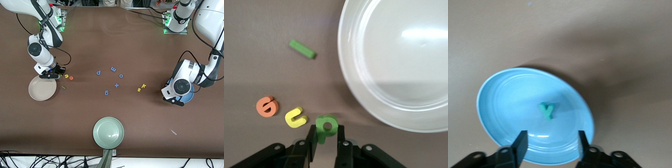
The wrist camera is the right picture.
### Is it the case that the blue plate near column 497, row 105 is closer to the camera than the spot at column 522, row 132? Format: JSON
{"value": false}

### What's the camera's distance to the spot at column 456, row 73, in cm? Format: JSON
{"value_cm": 24.0}

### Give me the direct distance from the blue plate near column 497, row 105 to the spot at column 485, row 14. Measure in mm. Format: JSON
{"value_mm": 144}

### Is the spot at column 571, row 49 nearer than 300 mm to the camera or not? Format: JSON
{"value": true}

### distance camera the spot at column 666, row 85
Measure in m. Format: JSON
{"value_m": 0.181}

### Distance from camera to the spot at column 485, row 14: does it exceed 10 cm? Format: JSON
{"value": true}

